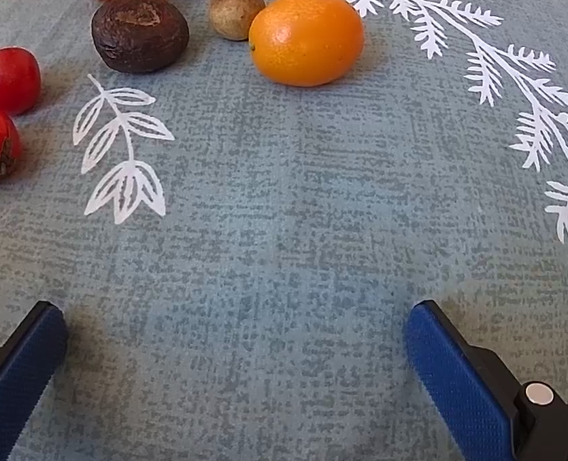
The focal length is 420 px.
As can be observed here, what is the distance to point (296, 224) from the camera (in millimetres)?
128

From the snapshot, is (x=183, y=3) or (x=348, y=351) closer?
(x=348, y=351)

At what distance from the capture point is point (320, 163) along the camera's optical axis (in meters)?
0.139

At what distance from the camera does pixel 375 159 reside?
14.2cm

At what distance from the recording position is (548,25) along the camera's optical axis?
202 mm

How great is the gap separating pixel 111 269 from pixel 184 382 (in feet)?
0.133

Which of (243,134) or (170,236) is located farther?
(243,134)

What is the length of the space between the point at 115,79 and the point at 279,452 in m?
0.150

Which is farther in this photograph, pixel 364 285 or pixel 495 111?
pixel 495 111

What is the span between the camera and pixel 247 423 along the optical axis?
0.319 ft

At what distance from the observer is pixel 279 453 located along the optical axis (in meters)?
0.094

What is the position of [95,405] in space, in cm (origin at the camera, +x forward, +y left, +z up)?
(9.5, 4.8, -4.7)

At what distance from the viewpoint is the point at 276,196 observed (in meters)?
0.132

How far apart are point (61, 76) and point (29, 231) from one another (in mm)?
78

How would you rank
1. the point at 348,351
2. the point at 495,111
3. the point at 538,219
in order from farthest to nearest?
1. the point at 495,111
2. the point at 538,219
3. the point at 348,351

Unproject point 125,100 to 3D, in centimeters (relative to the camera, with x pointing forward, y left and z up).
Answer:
(14.9, 6.1, 5.1)

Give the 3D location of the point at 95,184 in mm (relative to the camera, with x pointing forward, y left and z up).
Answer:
(130, 63, 15)

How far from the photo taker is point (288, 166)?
0.452 ft

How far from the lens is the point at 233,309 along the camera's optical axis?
11.3 cm

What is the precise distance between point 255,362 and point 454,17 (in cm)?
19.7

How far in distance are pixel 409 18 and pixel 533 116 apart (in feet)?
0.258

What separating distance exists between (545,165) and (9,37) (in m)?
0.265

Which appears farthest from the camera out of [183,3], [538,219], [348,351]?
[183,3]
